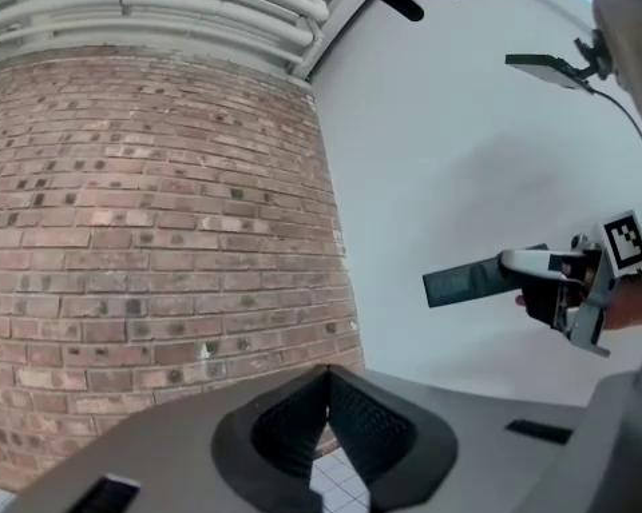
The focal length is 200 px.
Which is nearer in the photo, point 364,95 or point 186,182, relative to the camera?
point 186,182

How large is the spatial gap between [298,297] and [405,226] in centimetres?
40.9

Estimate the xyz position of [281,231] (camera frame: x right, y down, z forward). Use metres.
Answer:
(-0.135, -0.085, 0.682)

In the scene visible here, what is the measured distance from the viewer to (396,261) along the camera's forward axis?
2.051ft

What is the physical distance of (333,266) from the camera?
2.500ft

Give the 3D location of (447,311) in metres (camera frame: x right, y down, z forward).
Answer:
(0.340, 0.147, 0.478)

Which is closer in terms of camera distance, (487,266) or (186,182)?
(487,266)

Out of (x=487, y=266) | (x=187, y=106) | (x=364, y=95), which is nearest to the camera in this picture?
(x=487, y=266)

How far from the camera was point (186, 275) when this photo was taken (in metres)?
0.479

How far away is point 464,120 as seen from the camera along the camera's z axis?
17.04 inches

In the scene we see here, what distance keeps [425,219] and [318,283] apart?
0.405 meters

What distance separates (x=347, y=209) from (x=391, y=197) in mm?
220

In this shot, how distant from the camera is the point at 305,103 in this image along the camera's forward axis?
1030mm

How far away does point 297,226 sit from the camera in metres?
0.725

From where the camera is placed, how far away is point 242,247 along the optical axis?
59.0 centimetres

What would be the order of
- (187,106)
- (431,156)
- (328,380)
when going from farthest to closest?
(187,106) → (431,156) → (328,380)

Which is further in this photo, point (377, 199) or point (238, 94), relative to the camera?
point (238, 94)

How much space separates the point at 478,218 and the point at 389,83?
2.095ft

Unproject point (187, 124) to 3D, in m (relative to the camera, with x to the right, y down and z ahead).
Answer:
(-0.488, -0.490, 0.598)

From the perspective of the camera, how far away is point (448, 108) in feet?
1.532

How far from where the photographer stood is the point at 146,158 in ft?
1.609

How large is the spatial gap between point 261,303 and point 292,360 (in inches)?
7.66

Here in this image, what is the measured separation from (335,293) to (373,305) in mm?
147
